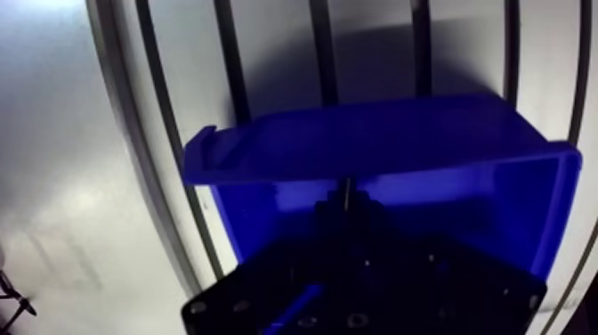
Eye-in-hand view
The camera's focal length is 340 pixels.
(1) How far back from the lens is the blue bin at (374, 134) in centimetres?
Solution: 13.4cm
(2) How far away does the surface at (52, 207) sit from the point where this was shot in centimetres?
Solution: 26.0cm
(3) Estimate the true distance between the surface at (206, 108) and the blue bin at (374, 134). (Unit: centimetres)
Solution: 10.4cm
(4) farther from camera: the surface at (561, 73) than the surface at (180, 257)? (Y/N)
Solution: N
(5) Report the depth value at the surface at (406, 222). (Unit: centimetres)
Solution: 19.5cm
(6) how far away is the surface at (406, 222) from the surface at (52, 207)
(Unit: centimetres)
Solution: 29.5cm
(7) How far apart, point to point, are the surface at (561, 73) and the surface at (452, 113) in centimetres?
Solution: 8.2cm
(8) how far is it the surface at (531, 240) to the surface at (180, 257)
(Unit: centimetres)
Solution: 23.9cm
